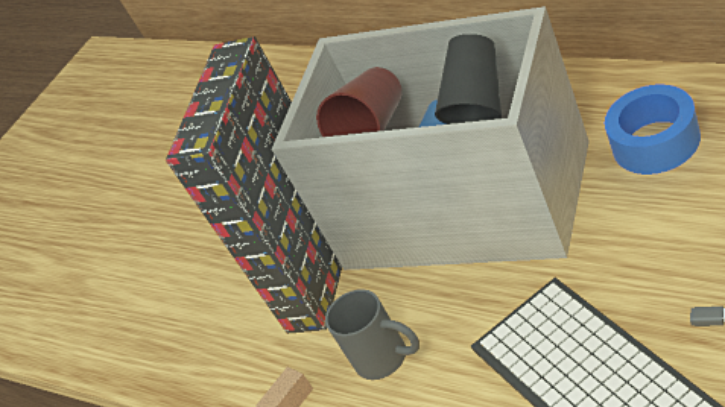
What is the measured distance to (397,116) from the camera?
149.9cm

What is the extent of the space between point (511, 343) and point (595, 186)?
0.263 meters

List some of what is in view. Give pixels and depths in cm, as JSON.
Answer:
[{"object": "cup", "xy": [353, 113], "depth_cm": 142.4}, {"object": "mug", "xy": [373, 342], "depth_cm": 127.0}, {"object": "keyboard", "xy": [608, 392], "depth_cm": 115.5}]

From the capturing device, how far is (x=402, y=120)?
1503 mm

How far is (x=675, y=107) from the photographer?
1.389 metres

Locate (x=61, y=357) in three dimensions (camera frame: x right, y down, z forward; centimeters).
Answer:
(-40.7, 21.0, 155.5)

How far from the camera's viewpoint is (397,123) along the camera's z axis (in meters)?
1.510

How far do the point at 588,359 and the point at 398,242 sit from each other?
30.4 centimetres

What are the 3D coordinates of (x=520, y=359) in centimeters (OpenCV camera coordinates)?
(17.5, 17.3, 123.4)

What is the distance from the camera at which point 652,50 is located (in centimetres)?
165.3

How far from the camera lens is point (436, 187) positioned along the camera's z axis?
1297mm

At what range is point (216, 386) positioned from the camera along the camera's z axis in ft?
4.609

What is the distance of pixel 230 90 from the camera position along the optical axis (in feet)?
4.167
